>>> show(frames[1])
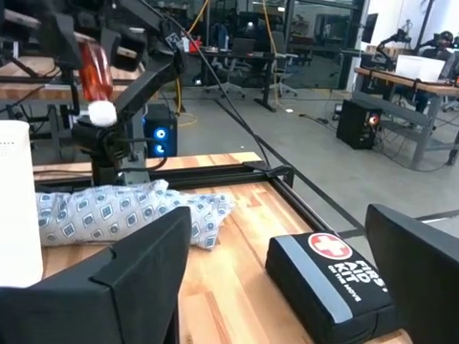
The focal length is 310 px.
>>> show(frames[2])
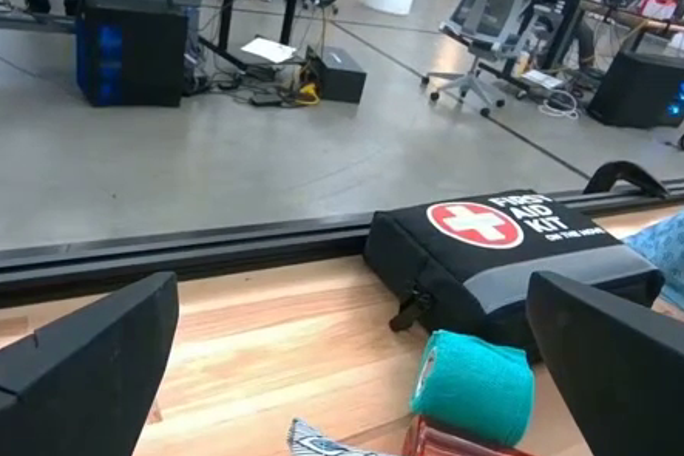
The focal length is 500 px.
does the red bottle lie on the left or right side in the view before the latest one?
Left.
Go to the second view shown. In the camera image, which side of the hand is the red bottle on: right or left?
Right.
